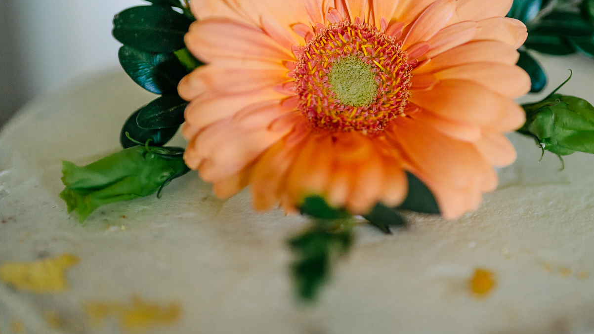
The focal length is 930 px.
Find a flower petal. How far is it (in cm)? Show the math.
Position in the image: (470, 104)
Opposite edges: (412, 90), (524, 117)
Apparent size = sqrt((524 - 412)^2 + (117 - 90)^2) = 115 px
True size: about 3.0 cm
Depth = focal length * true size / apparent size = 930 * 3.0 / 115 = 24.3 cm
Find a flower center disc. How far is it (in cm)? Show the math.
Position in the image: (353, 78)
Opposite edges: (296, 83), (411, 74)
Apparent size = sqrt((411 - 296)^2 + (83 - 74)^2) = 115 px
True size: about 3.3 cm
Depth = focal length * true size / apparent size = 930 * 3.3 / 115 = 26.7 cm
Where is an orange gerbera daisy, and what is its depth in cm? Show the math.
Position in the image: (352, 66)
Opposite edges: (181, 83), (517, 57)
Apparent size = sqrt((517 - 181)^2 + (83 - 57)^2) = 337 px
True size: about 9.2 cm
Depth = focal length * true size / apparent size = 930 * 9.2 / 337 = 25.4 cm
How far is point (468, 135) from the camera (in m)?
0.24
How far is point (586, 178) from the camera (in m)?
0.29
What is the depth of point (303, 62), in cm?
26.2
